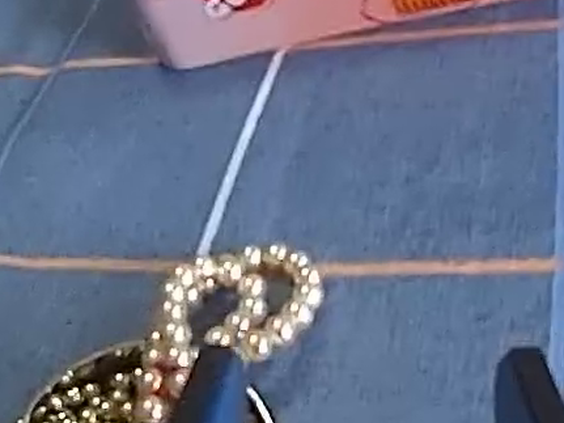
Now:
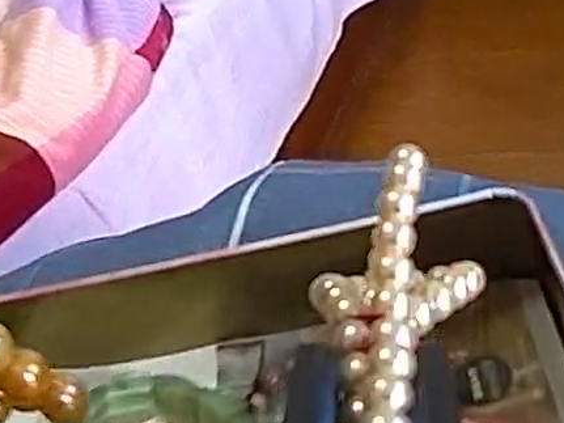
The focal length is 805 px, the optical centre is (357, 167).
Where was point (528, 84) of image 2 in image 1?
out of view
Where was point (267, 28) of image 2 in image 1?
out of view
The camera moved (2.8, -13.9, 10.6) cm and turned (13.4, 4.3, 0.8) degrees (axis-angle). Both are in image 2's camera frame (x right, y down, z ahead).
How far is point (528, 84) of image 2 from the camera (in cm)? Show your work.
Same point in image 1: out of view, so can't triangulate
Depth: about 159.4 cm
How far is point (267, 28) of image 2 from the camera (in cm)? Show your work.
Same point in image 1: out of view, so can't triangulate
Depth: about 122.1 cm
